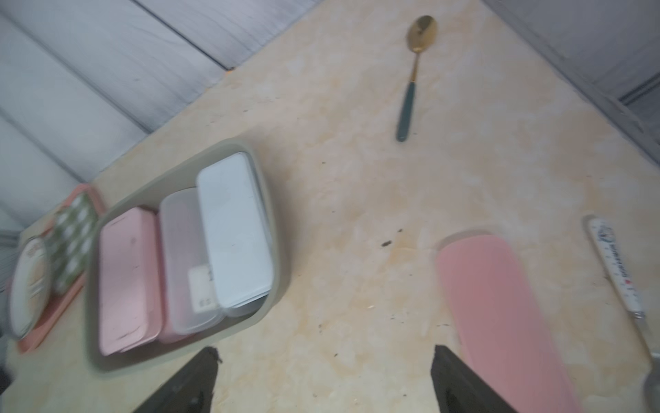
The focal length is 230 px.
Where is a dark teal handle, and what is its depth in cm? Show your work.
Pixel: (406, 110)
Endpoints: (400, 141), (412, 81)
Apparent size = √((412 - 400)² + (141 - 81)²) = 61 px
Physical size ≈ 8.9 cm
Distance = focal length × physical size / apparent size = 230 × 8.9 / 61 = 33.6 cm
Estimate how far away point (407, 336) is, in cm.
26.6
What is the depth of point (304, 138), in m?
0.377
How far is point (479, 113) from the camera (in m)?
0.297
